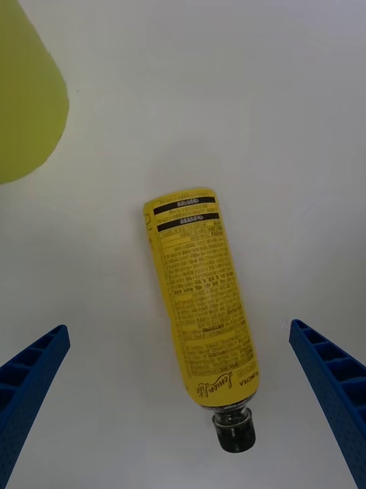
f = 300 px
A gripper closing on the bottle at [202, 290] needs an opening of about 6 cm.
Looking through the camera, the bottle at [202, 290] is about 22 cm away.
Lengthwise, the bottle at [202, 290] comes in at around 20 cm.
